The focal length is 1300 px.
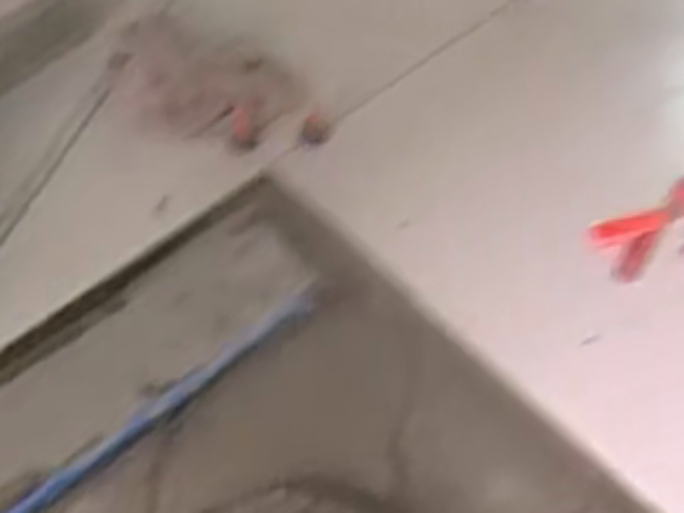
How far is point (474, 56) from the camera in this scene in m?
1.375

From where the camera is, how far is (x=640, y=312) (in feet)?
3.957

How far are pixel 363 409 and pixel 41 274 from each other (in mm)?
335

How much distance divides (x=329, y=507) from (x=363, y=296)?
215 millimetres

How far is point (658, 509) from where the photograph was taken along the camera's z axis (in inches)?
43.23

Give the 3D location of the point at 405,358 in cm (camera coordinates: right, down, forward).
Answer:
(5.7, 9.2, 118.0)

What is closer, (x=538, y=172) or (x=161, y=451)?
(x=161, y=451)

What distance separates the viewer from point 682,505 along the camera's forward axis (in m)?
1.105

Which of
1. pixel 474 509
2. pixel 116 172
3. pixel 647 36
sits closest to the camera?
pixel 474 509

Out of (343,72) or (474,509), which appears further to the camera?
(343,72)

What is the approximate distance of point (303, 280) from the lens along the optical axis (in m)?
1.263

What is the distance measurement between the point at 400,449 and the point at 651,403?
224 millimetres

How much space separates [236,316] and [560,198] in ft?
1.108

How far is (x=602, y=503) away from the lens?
3.664 ft

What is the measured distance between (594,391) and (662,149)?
32.3cm

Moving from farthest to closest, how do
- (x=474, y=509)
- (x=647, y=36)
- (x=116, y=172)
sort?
1. (x=647, y=36)
2. (x=116, y=172)
3. (x=474, y=509)

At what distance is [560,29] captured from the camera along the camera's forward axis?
1.402m

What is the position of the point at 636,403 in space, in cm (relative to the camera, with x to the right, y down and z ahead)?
(25.9, 12.9, 116.1)

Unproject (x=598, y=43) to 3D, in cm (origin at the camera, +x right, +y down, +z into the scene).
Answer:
(27.6, -23.0, 141.0)

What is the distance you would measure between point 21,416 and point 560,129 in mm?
609

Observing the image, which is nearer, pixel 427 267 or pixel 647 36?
pixel 427 267

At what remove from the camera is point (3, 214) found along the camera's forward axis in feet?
4.039

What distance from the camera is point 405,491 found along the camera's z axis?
1139 mm
